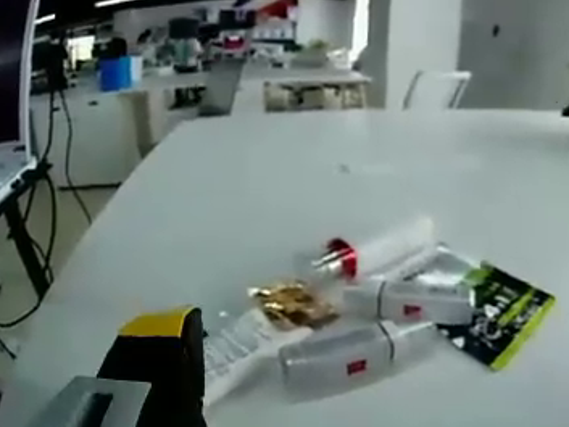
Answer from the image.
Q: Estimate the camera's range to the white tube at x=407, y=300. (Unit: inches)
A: around 10.7 in
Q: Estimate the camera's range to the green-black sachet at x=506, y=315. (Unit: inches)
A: around 10.1 in
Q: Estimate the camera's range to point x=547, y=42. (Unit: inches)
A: around 72.2 in
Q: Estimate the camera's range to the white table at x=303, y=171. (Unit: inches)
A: around 24.9 in
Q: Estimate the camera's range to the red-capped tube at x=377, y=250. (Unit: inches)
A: around 13.6 in
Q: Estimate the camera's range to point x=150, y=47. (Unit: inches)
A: around 190.2 in
